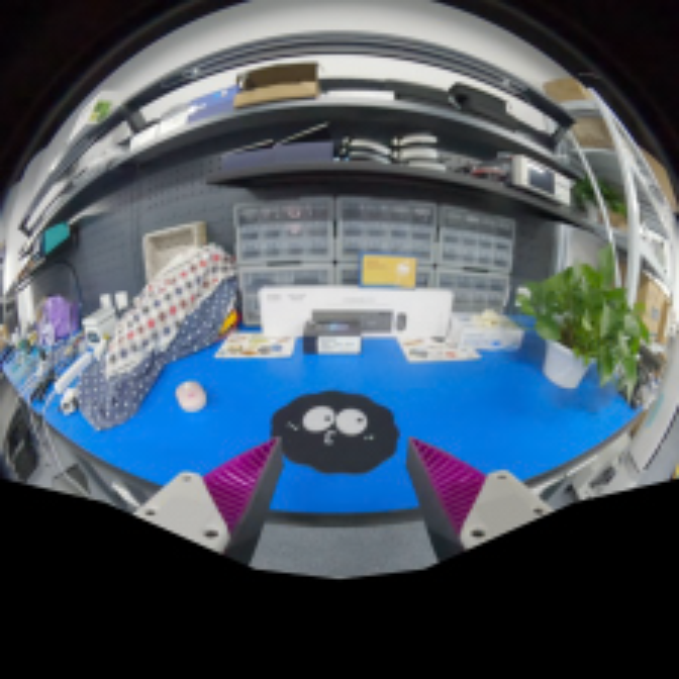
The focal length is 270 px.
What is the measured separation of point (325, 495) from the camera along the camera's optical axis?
12.31 inches

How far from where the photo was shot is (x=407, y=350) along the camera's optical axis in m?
0.69

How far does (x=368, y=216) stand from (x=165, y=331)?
628mm

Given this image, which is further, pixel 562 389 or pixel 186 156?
pixel 186 156

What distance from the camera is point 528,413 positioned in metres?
0.43

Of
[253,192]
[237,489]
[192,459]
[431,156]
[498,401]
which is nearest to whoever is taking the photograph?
[237,489]

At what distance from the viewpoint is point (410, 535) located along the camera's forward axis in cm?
88.5

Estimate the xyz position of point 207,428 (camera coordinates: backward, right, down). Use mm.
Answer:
(-415, -238, 162)

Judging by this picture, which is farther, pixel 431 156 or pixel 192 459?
pixel 431 156

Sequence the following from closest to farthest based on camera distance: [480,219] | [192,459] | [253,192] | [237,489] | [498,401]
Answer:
1. [237,489]
2. [192,459]
3. [498,401]
4. [480,219]
5. [253,192]

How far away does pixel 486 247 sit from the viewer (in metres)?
0.69

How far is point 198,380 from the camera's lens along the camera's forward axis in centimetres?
55.0

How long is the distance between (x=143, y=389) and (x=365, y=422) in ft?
1.60

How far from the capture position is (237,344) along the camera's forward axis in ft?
2.36

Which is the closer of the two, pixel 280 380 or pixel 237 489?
pixel 237 489

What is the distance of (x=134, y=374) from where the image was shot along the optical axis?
18.98 inches

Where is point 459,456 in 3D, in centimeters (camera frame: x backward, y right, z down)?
(-36.2, 19.0, 18.7)

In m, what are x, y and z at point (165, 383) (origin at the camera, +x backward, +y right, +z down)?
(-0.529, -0.420, 0.107)

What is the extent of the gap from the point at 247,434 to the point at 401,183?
820 mm

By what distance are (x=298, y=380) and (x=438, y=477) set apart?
48.1 cm

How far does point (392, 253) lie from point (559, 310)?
1.626 feet

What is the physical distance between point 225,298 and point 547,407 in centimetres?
88.6

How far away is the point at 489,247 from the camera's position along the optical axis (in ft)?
2.27
